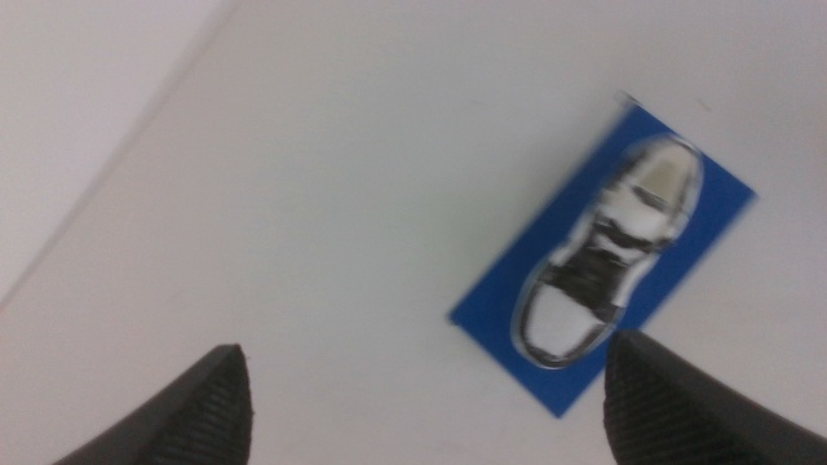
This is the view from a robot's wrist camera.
the shoe overall length: 15.5 cm.
width of the shoe: 4.7 cm.
the shoe distance to camera: 33.4 cm.
